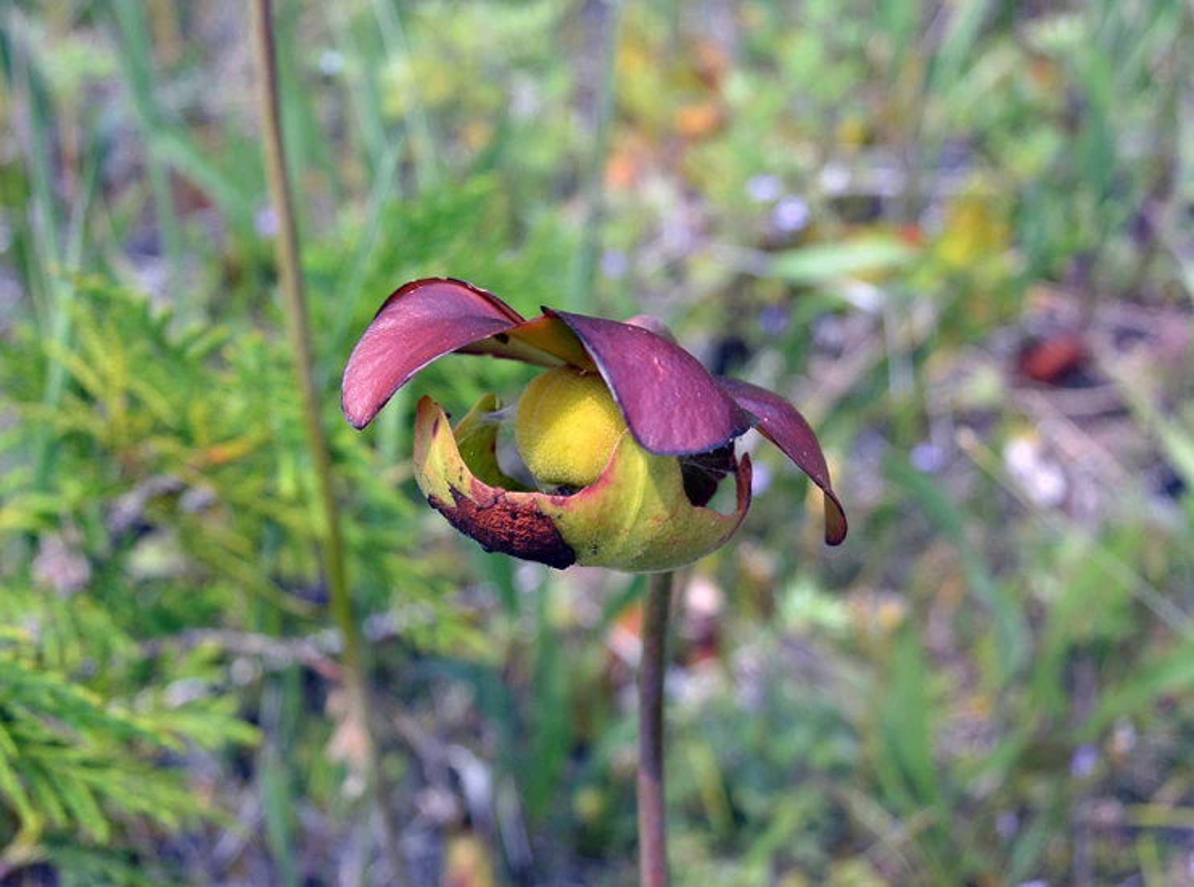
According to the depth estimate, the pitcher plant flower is 21.1 cm from the camera.
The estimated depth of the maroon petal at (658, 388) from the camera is 19.2 cm.
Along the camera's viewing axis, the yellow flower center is 21.1 cm out.
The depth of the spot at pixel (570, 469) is 21.2 cm.
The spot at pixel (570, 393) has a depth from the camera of 21.4 cm.
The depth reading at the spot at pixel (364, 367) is 20.1 cm.
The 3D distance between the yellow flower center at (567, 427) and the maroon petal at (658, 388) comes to 2.2 cm.
